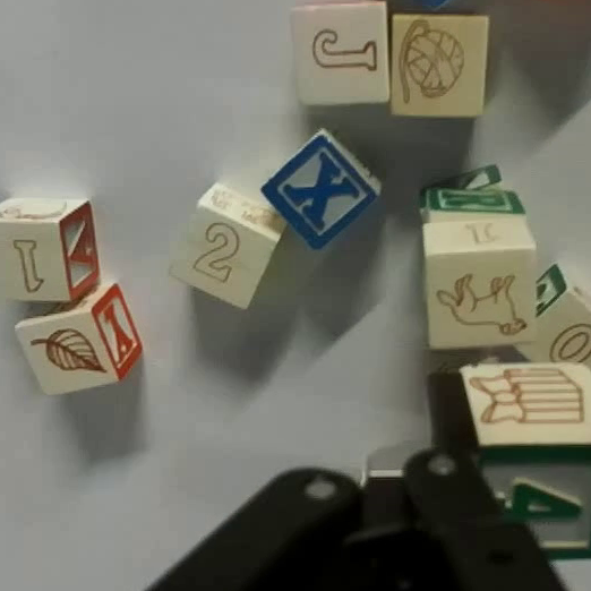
**To find the pale-wood cube at pixel [438, 41] in a copy of this photo rotated 180 degrees, should you look on the right or left?**
left

**With pixel x growing to the right, is the x of the pale-wood cube at pixel [438, 41] minus the x of the pale wooden cube at pixel [232, 233] negative or positive?**
positive

**If the photo is trimmed a little at a time from the bottom, which of the pale-wood cube at pixel [438, 41] or the pale wooden cube at pixel [232, 233] gets cut off first?**
the pale wooden cube

